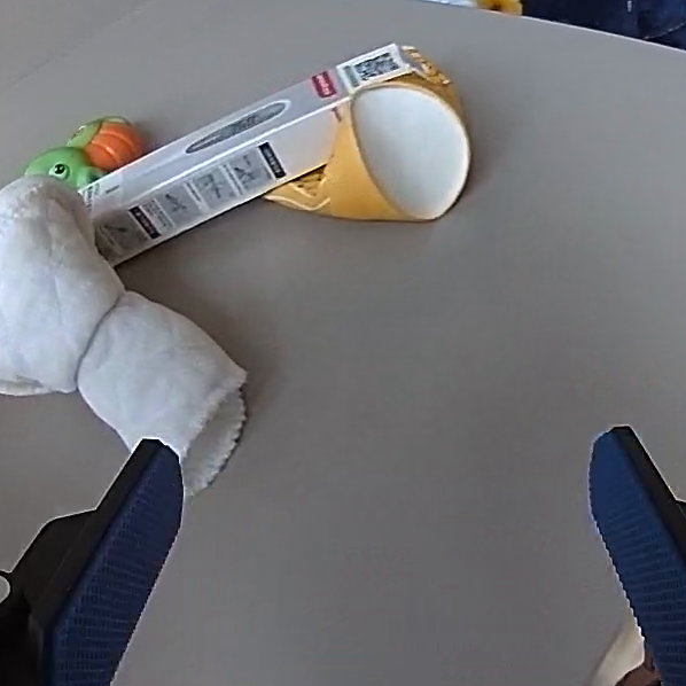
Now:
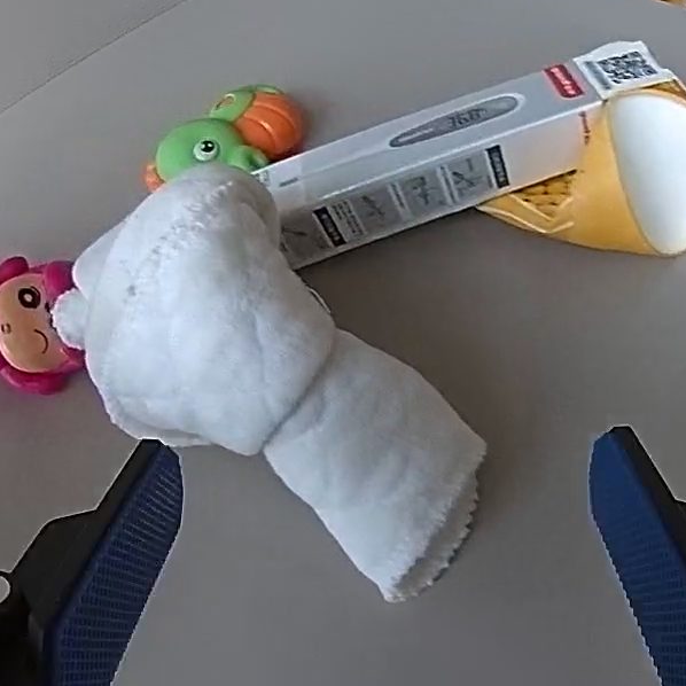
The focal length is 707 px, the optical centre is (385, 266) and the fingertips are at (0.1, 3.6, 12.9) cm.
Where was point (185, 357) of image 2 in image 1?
[9, 312]
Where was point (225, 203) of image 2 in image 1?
[35, 199]
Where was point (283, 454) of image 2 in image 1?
[88, 386]
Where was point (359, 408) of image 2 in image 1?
[136, 345]
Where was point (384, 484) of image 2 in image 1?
[157, 402]
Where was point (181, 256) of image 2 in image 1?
[3, 238]
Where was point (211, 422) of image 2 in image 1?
[33, 362]
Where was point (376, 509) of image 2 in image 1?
[153, 422]
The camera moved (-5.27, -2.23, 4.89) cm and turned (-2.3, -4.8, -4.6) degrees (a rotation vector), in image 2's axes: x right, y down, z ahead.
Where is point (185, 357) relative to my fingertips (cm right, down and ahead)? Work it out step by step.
Match in image 1: (9, 312)
Lens distortion: too large to triangulate
Depth ≈ 14.8 cm
Right of the camera = (x − centre x) × depth / focal length = (185 − 385) × 14.8 / 707 = -4.2 cm
Down from the camera = (y − centre y) × depth / focal length = (357 − 266) × 14.8 / 707 = 1.9 cm
Offset = (right, down, depth) − fingertips = (-4.2, 1.9, 14.8) − (0.1, 3.6, 12.9) = (-4.3, -1.7, 1.9) cm
Between the fingers? no
